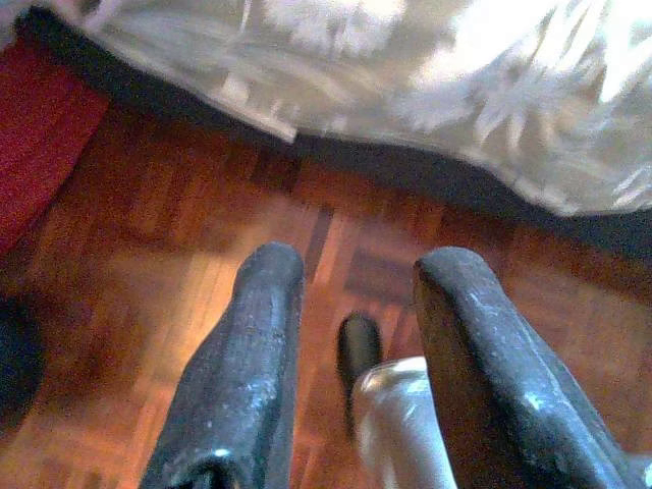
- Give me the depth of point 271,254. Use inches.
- 3.6 in
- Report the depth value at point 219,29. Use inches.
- 13.5 in
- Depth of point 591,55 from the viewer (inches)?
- 11.9 in
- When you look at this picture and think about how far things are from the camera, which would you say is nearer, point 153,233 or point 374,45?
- Point 374,45
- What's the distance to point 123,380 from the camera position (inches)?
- 25.7 in
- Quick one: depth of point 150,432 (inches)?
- 25.4 in
